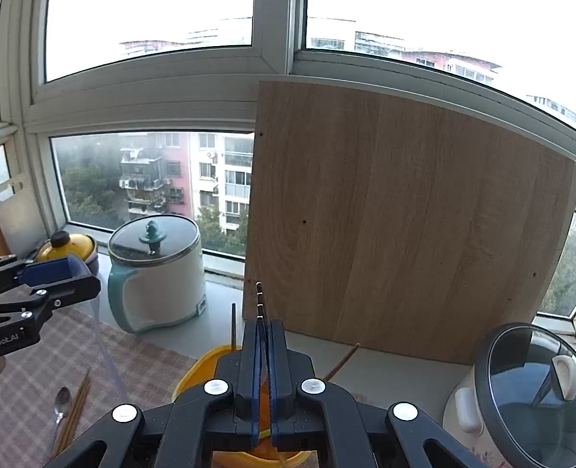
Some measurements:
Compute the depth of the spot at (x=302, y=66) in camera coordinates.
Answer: The depth is 42 centimetres.
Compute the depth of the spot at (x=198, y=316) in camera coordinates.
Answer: The depth is 52 centimetres.
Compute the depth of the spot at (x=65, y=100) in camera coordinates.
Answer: The depth is 48 centimetres.
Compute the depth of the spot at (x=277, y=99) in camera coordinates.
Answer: The depth is 39 centimetres.
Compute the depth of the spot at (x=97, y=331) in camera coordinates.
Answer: The depth is 44 centimetres.
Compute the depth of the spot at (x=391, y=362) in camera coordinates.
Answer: The depth is 46 centimetres.
